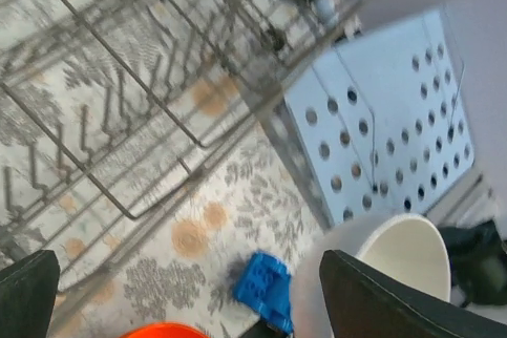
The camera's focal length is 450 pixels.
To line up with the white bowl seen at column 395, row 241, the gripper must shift right.
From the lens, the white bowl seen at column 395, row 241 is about 30.1 centimetres away.
